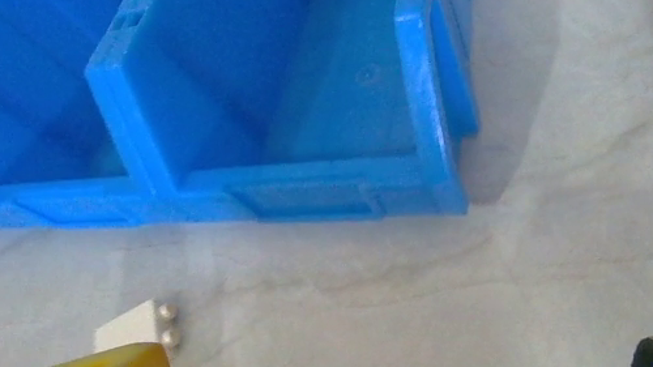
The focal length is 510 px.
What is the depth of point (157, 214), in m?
0.28
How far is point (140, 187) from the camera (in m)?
0.26
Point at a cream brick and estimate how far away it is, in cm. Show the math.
Pixel: (132, 325)
Endpoints: (100, 327), (173, 324)
Size in the image = sqrt((173 - 100)**2 + (327 - 324)**2) = 73 px
Real size ~ 4.1 cm
Distance = focal length * real size / size in the image = 510 * 4.1 / 73 = 28.6 cm
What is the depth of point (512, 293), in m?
0.23
